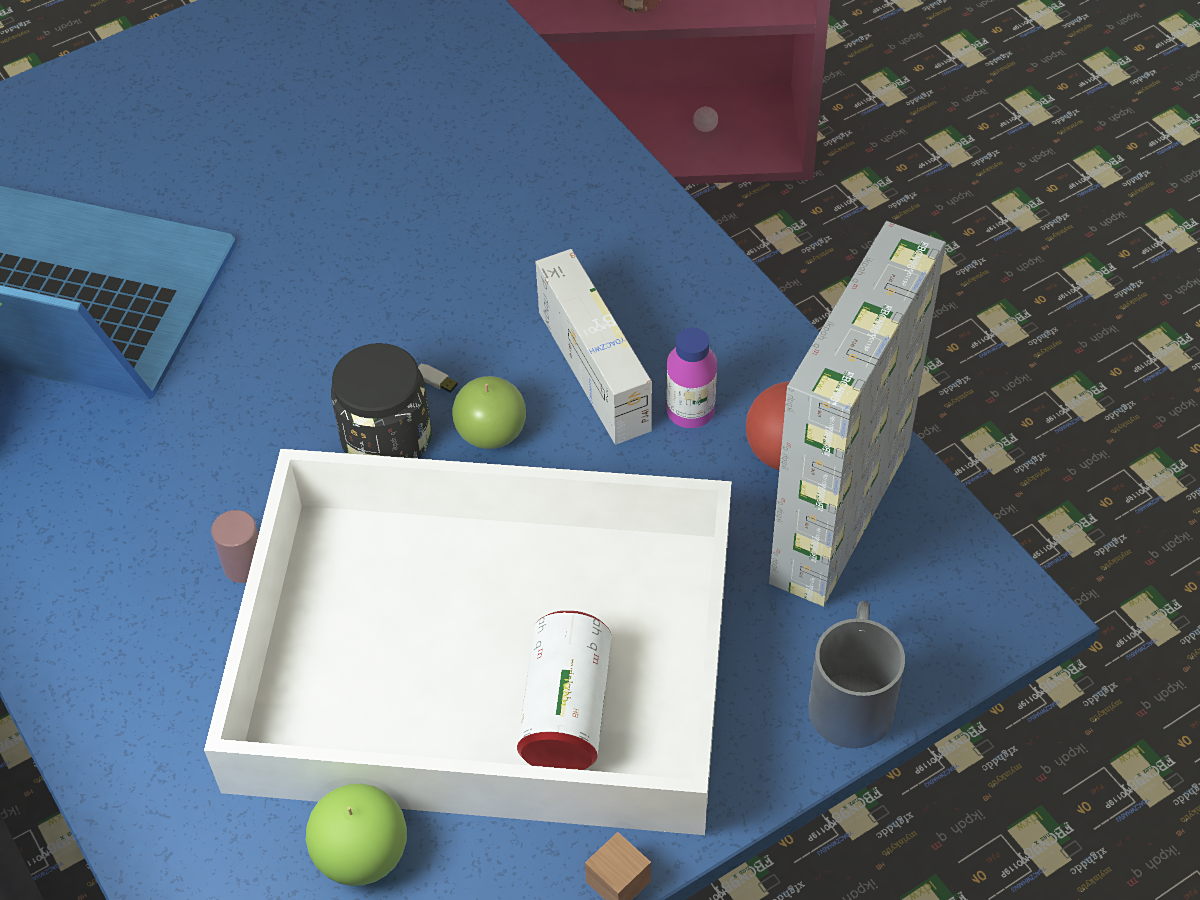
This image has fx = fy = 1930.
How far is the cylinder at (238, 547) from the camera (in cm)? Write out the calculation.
Real size ≈ 5.9 cm
Endpoints: (228, 511), (247, 574)
Size in the image = √((247 - 228)² + (574 - 511)²) = 66 px
Distance from the camera = focal length · real size / size in the image = 1930 · 5.9 / 66 = 172.5 cm
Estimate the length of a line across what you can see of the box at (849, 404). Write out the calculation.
Real size ≈ 33.5 cm
Endpoints: (814, 602), (882, 227)
Size in the image = √((882 - 814)² + (602 - 227)²) = 381 px
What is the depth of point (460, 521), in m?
1.744
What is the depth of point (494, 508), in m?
1.728
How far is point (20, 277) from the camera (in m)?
1.920
